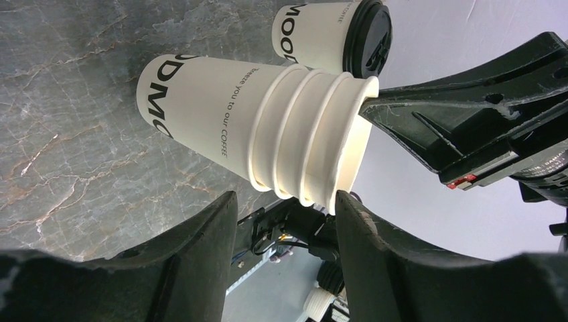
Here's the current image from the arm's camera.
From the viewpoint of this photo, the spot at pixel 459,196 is 0.664 meters away.
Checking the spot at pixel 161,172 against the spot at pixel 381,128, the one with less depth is the spot at pixel 381,128.
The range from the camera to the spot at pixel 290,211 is 0.520 meters.
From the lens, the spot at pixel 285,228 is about 0.520 meters away.
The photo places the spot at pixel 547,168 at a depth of 0.198 meters.
